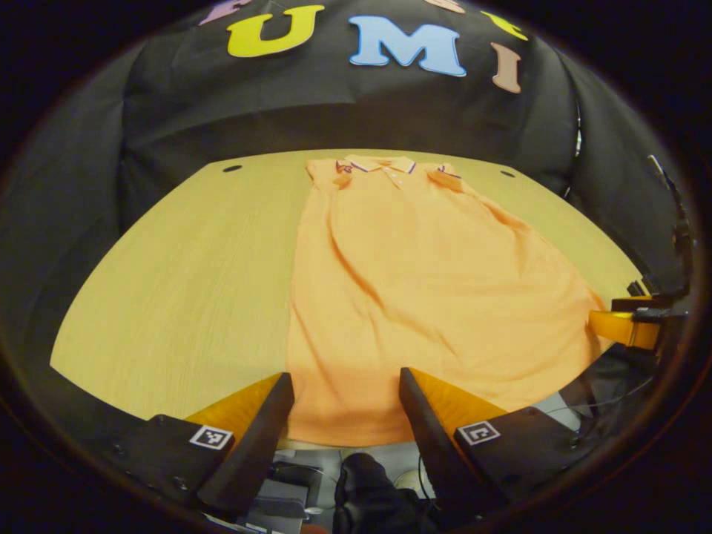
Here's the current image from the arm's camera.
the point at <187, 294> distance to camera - 8in
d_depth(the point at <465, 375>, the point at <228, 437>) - 4in
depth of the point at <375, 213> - 13in
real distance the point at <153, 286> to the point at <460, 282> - 14in
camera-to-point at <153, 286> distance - 8in
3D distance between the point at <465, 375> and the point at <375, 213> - 10in
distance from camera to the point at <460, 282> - 9in
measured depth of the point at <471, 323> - 7in
